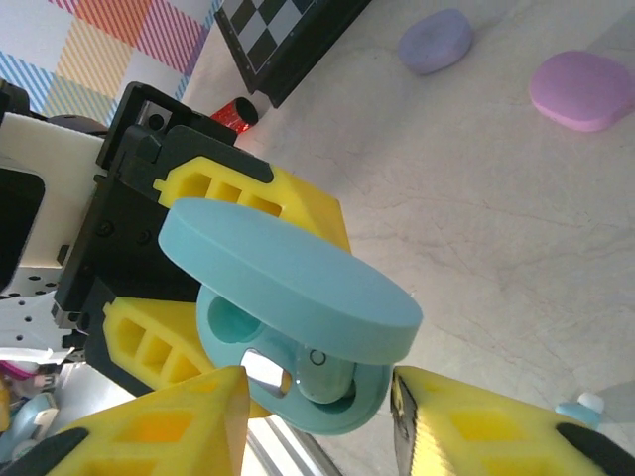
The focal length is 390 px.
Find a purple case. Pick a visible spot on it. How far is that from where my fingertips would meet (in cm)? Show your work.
Where the fingertips would meet: pixel (319, 386), depth: about 9.3 cm
Purple case: pixel (435, 40), depth: about 31.6 cm
Ahead = object depth - fingertip depth = 31.6 - 9.3 = 22.3 cm
Right of the fingertips: about 9.8 cm
Down from the fingertips: about -19.8 cm
Straight-line distance = sqrt(ahead^2 + right^2 + down^2) = sqrt(22.3^2 + 9.8^2 + (-19.8)^2) = 31.4 cm
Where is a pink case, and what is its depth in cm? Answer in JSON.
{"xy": [585, 89], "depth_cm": 24.1}
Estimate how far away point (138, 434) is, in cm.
6.9
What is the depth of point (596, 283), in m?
0.242
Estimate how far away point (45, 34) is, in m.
0.539
